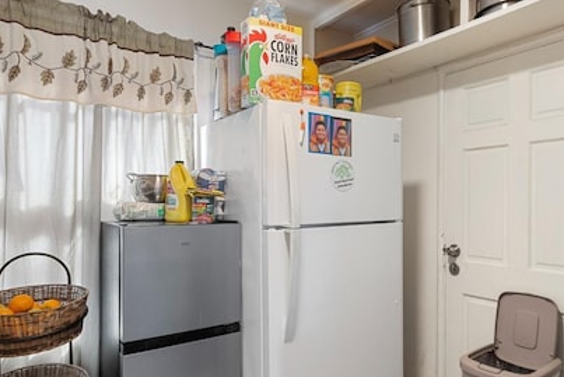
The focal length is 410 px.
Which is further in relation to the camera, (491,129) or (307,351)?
(491,129)

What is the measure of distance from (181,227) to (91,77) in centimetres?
86

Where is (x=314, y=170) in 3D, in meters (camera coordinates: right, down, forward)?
(0.14, -0.07, 1.73)

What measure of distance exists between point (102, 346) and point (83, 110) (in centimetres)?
107

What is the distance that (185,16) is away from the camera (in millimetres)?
2336

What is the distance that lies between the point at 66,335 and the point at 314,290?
36.3 inches

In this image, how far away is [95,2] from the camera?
208 cm

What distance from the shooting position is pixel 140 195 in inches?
75.2

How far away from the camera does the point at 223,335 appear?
1.75 m

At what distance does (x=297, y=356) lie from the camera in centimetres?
166

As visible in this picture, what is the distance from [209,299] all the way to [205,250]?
8.2 inches

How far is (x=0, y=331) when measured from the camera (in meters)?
1.35

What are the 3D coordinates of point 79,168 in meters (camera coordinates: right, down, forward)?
(-0.91, -0.08, 1.94)

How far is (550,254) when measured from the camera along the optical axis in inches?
71.1

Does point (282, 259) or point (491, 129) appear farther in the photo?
point (491, 129)

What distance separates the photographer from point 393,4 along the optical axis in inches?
101

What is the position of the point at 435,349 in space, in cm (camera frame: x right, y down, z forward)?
(90, 94, 228)

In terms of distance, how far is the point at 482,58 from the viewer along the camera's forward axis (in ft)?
6.85

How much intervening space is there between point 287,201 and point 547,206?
1233 millimetres

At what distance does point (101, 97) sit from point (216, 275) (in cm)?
100

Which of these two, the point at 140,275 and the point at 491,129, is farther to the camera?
the point at 491,129
